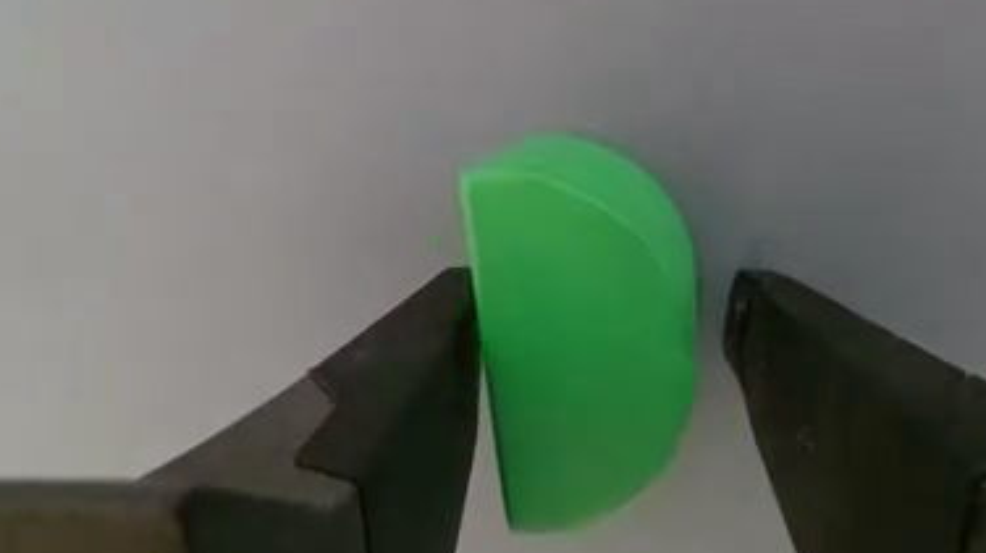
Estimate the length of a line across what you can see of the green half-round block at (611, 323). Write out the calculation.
Actual span ≈ 2.3 cm
Edge pixels: (480, 343), (695, 311)
Span in pixels = √((695 - 480)² + (343 - 311)²) = 217 px
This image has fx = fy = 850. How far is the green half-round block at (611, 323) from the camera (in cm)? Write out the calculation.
Distance from the camera = focal length · actual span / span in pixels = 850 · 2.3 / 217 = 9.0 cm
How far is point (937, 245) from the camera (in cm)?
9.9
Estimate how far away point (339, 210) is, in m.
0.113
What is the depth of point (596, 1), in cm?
10.3
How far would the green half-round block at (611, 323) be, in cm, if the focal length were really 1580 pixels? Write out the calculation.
Distance from the camera = focal length · actual span / span in pixels = 1580 · 2.3 / 217 = 16.7 cm
